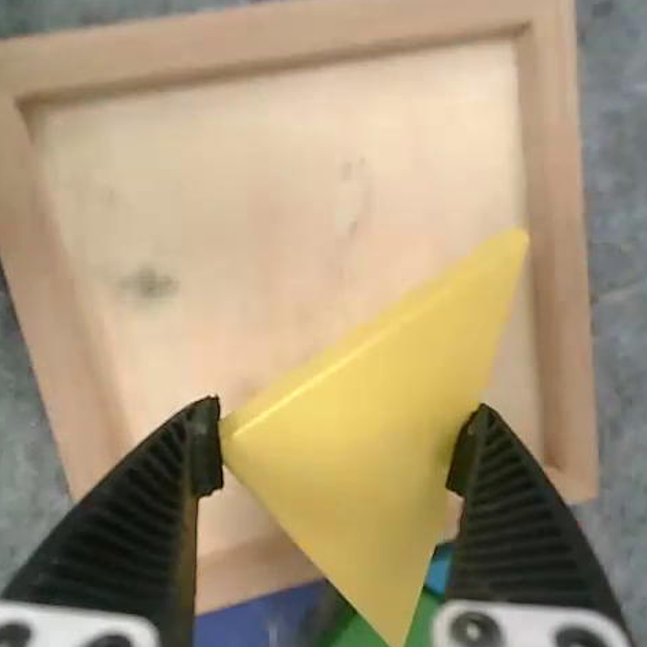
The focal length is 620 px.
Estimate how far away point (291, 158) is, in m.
0.142
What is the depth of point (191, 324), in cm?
14.5
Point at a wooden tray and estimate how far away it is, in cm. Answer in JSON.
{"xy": [213, 188], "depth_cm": 14.0}
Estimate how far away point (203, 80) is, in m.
0.134
